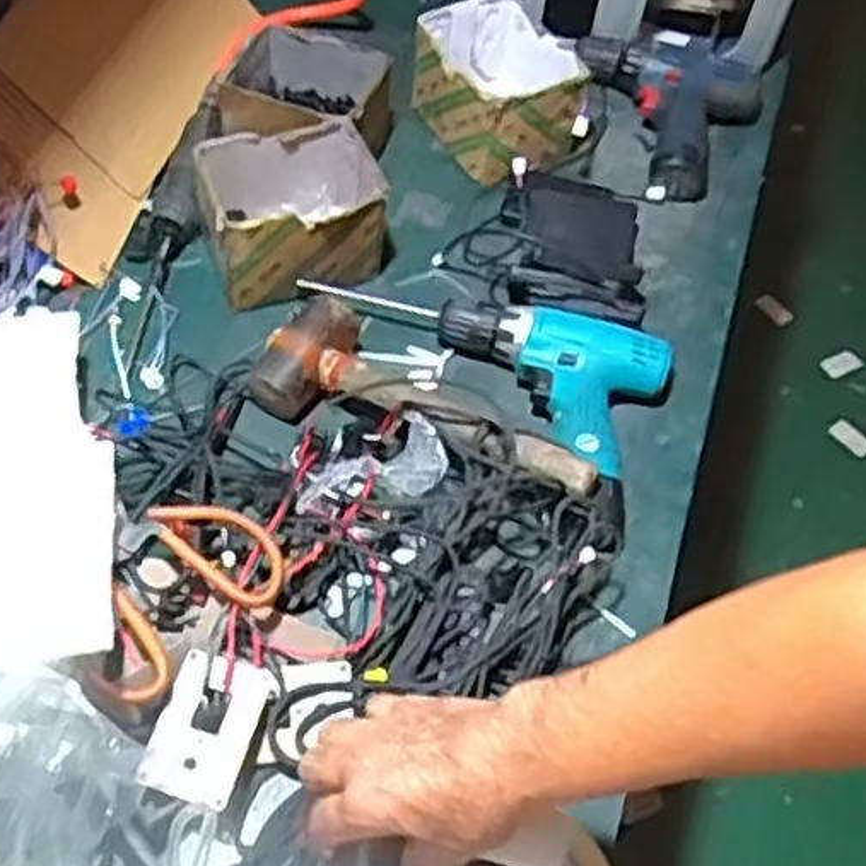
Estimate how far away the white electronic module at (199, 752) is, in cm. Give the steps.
Edges: (240, 660), (183, 802)
Actual size parallel to the image plane ≈ 9.5 cm
Size in pixels = √((240 - 183)² + (802 - 660)²) = 153 px
Focal length ≈ 1070 px
Depth = focal length · actual size / size in pixels = 1070 · 9.5 / 153 = 66.4 cm
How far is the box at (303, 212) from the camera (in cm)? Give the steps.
Edges: (208, 229), (389, 188)
Actual size parallel to the image plane ≈ 15.8 cm
Size in pixels = √((389 - 208)² + (229 - 188)²) = 186 px
Depth = focal length · actual size / size in pixels = 1070 · 15.8 / 186 = 90.9 cm
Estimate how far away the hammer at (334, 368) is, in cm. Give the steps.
Edges: (303, 309), (587, 493)
Actual size parallel to the image plane ≈ 25.6 cm
Size in pixels = √((587 - 303)² + (493 - 309)²) = 338 px
Depth = focal length · actual size / size in pixels = 1070 · 25.6 / 338 = 81.0 cm
